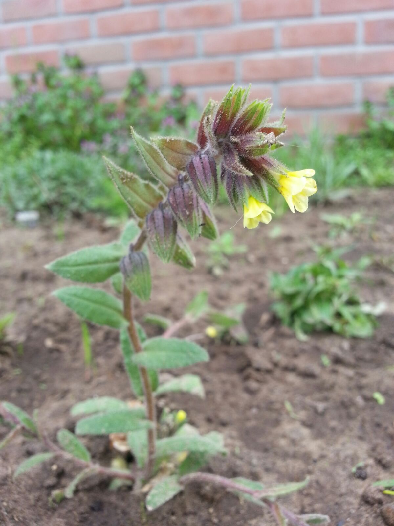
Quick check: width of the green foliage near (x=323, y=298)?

0.120m.

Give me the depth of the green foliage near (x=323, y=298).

0.803m.

